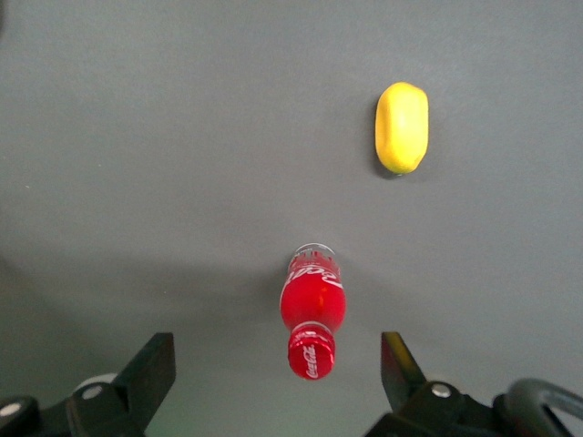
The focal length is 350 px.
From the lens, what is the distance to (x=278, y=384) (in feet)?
1.331

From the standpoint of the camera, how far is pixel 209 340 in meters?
0.400

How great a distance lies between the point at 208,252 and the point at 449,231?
0.260 m

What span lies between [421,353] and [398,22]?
35.1cm

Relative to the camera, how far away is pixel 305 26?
13.61 inches

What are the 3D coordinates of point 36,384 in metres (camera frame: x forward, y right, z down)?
(0.417, -0.311, 0.200)

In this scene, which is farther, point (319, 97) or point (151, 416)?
point (319, 97)

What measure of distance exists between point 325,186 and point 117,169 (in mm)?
224

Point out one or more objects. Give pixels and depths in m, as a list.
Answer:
- bottle (312, 314): 0.232 m

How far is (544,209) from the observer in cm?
36.4

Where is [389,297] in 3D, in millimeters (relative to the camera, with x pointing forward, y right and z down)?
(384, 102, 86)

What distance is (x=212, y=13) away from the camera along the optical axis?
34.7cm

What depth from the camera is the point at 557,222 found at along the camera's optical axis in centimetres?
36.5

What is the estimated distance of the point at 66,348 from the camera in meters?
0.409

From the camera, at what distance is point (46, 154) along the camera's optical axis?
374 mm

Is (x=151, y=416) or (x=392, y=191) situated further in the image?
(x=392, y=191)

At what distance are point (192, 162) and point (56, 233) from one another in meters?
0.177
